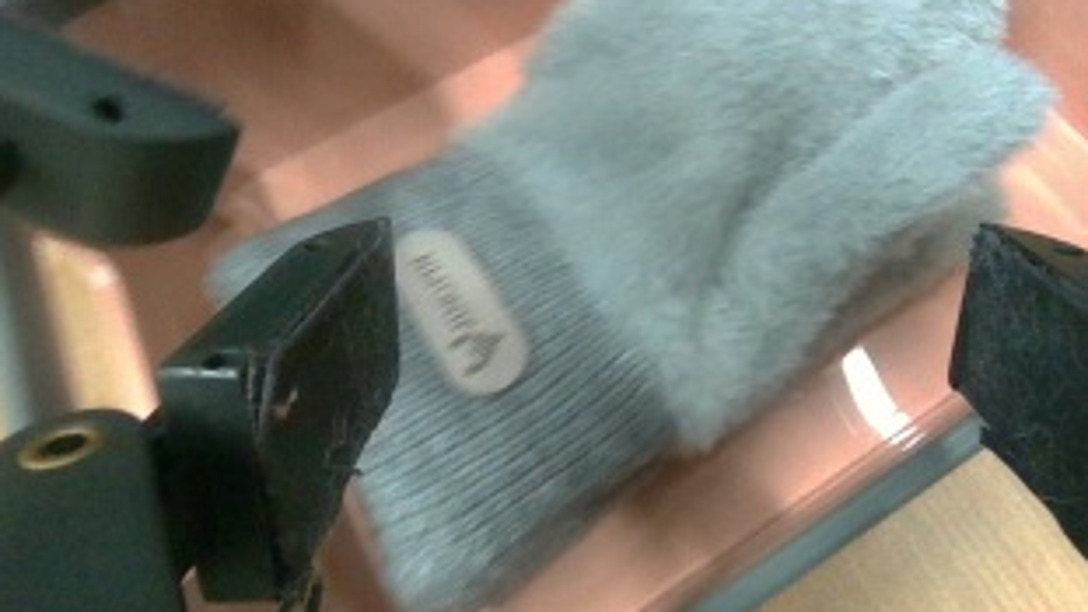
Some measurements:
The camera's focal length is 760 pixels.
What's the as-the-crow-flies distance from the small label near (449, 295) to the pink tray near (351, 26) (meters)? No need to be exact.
0.12 metres
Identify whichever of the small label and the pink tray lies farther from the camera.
the pink tray
